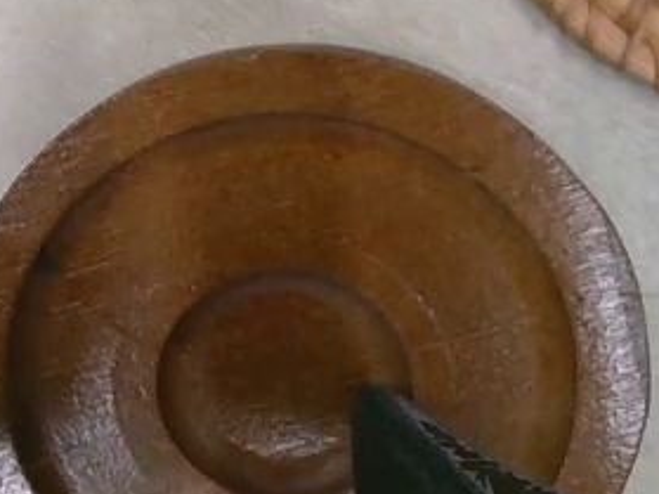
<question>Depth of the point at (414,239) from the viewer in inches?</question>
<answer>Approximately 5.7 inches.</answer>
<question>What's the distance to the point at (650,145) from the camera position in inches?</question>
<answer>5.9 inches from the camera.</answer>
<question>how far apart the point at (629,466) and the point at (367,447)
I need it in inches.</question>
<answer>Best guess: 1.8 inches.</answer>
<question>What is the depth value of the point at (128,43) in inches?</question>
<answer>That's 5.6 inches.</answer>
<question>I want to know how far the point at (629,466) is from the camera. I need it in inches.</question>
<answer>That's 6.2 inches.</answer>
